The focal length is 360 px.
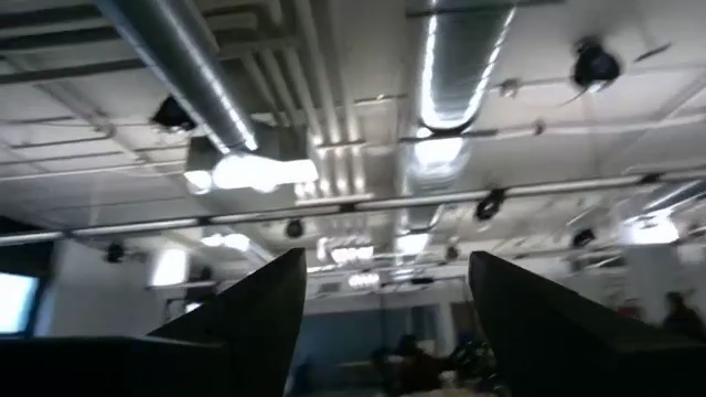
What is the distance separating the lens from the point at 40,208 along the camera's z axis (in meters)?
2.831

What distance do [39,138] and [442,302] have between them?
11.852 ft

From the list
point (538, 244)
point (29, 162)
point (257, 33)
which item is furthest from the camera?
point (538, 244)

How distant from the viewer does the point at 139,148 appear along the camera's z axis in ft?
7.512

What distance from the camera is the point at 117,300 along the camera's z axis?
3.694m

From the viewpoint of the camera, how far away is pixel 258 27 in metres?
1.487

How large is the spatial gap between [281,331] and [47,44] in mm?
2165

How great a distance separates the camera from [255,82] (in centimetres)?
174.0

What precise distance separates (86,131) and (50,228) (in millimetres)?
1598

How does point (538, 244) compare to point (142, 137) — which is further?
point (538, 244)

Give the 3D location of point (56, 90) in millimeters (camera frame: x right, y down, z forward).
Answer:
(-1545, -576, 1824)

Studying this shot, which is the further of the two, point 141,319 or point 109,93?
point 141,319

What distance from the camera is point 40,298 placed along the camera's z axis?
3251 mm

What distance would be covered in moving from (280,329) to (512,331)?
0.054 m

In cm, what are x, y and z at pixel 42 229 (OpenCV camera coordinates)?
(-274.8, 24.0, 309.6)

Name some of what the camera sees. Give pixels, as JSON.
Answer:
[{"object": "ceiling", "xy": [377, 243]}]

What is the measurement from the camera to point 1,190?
2.557 meters

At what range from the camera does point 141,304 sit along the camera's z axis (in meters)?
3.855
